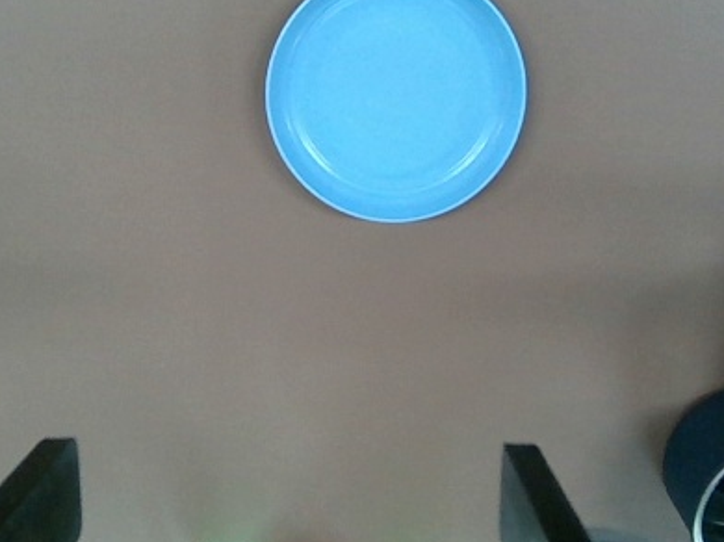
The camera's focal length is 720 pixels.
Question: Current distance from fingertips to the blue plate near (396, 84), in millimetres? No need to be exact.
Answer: 422

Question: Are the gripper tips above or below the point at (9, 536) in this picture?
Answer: above

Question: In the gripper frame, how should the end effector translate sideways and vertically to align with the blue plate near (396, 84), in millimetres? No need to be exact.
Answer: right by 55, up by 102

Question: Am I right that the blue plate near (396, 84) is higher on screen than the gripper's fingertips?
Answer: yes

